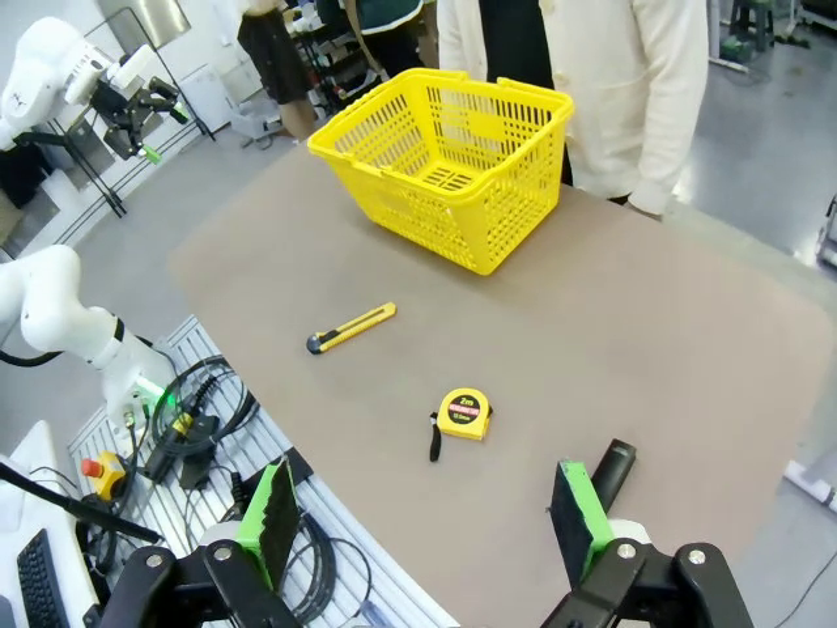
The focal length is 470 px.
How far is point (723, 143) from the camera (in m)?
2.009
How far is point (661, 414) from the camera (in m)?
0.490
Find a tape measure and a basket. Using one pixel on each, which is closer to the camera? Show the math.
Tape measure: pixel (463, 415), depth ≈ 54.5 cm
Basket: pixel (449, 157), depth ≈ 85.3 cm
Comparison: 54.5 < 85.3
Closer: tape measure
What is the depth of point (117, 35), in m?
3.049
